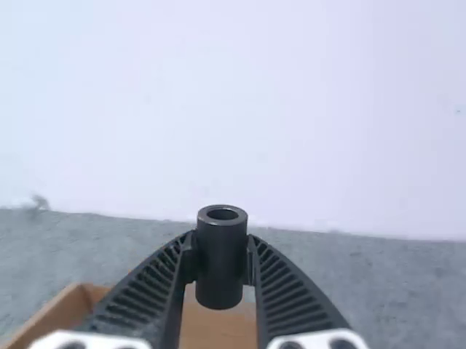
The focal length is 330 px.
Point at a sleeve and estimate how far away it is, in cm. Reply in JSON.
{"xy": [222, 262], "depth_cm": 10.8}
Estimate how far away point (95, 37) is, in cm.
32.2
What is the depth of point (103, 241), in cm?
35.5
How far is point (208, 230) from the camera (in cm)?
10.6
